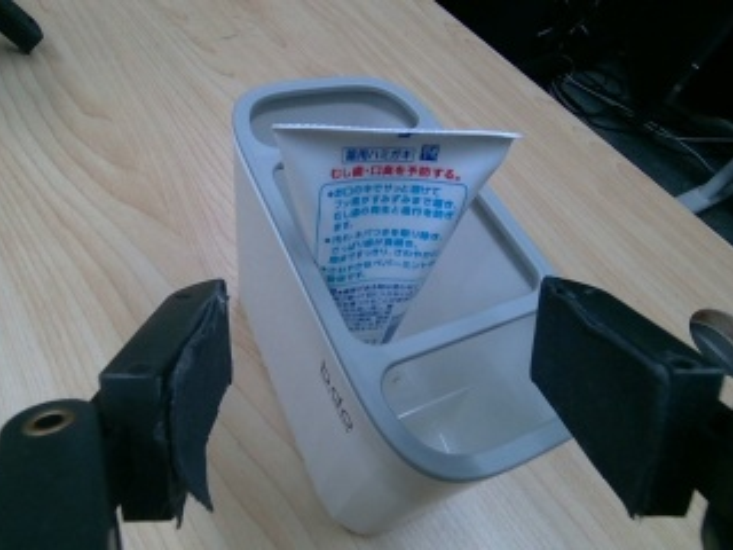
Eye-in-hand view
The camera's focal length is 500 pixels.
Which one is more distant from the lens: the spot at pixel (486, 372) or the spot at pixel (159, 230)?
the spot at pixel (159, 230)
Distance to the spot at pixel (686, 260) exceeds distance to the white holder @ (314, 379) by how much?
200 millimeters
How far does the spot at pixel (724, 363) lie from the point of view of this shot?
320 millimeters
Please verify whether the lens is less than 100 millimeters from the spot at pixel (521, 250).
no
